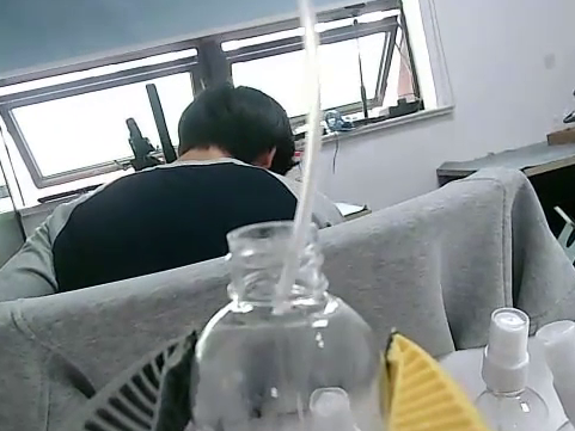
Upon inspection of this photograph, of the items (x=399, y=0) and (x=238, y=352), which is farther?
(x=399, y=0)

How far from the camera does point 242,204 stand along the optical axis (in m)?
0.633

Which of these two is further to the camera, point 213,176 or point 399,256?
point 213,176

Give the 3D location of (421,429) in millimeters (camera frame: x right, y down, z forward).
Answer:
(23, 38, 95)

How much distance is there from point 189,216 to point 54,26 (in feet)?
4.147

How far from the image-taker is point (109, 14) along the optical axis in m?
1.647

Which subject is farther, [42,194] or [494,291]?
[42,194]

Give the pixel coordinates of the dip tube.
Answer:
(313, 93)

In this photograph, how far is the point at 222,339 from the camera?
11.2 centimetres

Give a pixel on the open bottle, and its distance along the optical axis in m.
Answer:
[275, 393], 0.107 m

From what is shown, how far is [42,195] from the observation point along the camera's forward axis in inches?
64.89

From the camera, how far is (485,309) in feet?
1.562

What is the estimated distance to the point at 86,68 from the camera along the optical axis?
5.434 feet

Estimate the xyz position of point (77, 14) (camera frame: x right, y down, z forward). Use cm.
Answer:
(-63.0, -60.0, 161.4)

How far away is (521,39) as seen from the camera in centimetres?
200.7

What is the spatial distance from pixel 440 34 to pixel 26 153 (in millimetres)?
1443

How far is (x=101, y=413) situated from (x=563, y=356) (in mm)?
210

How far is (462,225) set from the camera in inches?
16.73

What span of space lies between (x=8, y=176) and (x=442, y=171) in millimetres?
1421
